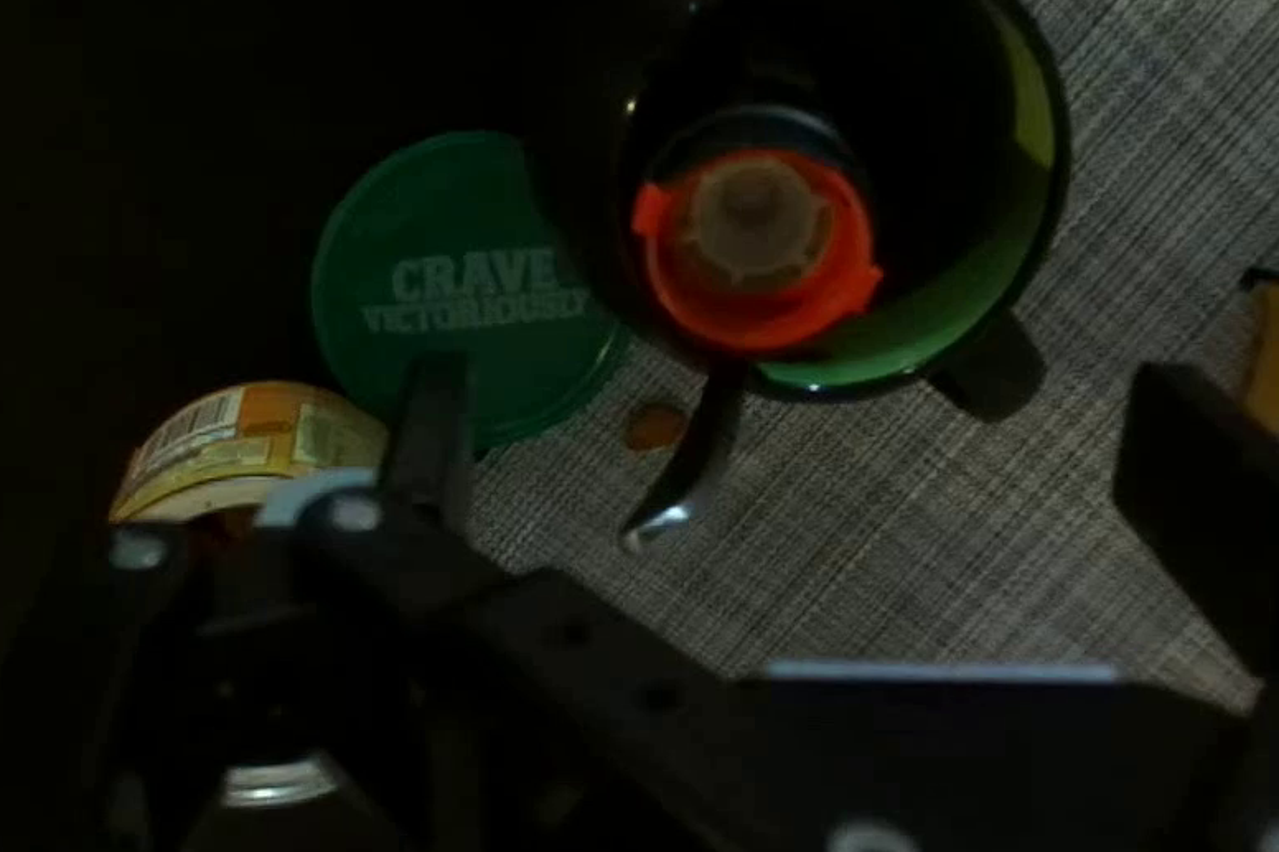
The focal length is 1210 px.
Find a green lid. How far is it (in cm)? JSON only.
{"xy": [444, 271], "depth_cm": 33.4}
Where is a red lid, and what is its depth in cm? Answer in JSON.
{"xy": [750, 229], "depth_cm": 21.5}
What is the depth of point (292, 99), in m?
0.316
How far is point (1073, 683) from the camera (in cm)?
9.6
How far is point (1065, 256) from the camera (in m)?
0.373
